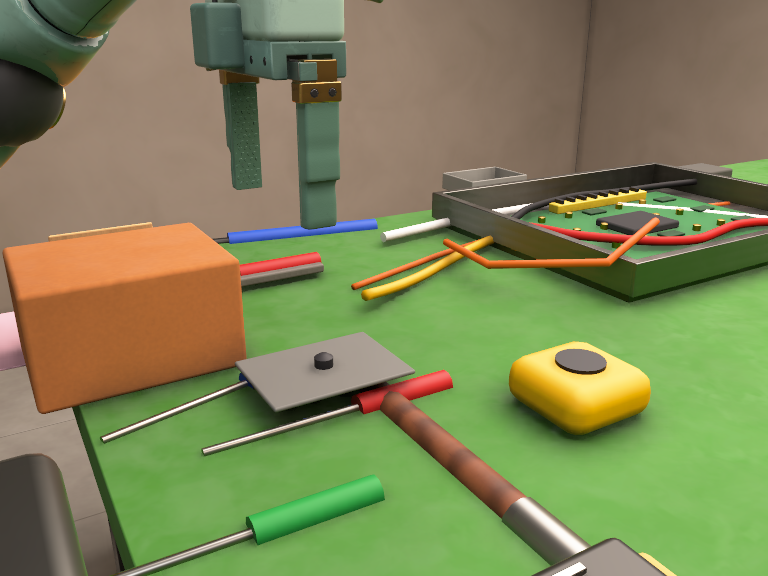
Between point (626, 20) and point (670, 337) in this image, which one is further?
point (626, 20)

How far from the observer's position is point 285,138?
3258mm

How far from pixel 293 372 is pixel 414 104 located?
3015 mm

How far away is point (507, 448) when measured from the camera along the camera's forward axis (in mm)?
648

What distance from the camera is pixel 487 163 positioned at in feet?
12.814

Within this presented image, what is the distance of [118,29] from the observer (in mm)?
2765

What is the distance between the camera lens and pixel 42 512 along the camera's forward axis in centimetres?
22.8

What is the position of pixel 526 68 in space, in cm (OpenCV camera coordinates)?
(78.1, -120.4, 384.0)

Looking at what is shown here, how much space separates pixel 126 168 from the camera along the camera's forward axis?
2.941m

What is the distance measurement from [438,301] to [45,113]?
588 mm

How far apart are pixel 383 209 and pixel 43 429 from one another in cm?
204.5

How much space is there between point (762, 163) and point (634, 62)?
2009 mm

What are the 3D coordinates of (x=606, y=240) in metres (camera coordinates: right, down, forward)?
(0.367, -0.078, 1.156)

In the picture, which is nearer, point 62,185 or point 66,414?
point 66,414

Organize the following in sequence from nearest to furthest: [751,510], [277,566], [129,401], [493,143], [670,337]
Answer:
[277,566]
[751,510]
[129,401]
[670,337]
[493,143]

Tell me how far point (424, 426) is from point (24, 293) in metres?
0.398

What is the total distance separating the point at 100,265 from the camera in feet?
2.418

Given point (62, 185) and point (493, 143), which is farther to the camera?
point (493, 143)

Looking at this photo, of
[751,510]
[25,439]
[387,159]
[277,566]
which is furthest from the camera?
[387,159]

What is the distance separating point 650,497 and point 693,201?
103.8 centimetres

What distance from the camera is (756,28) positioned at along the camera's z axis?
315.5cm

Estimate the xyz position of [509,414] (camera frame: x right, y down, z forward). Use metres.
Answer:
(0.126, 0.127, 0.705)

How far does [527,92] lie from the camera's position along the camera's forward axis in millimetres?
3895
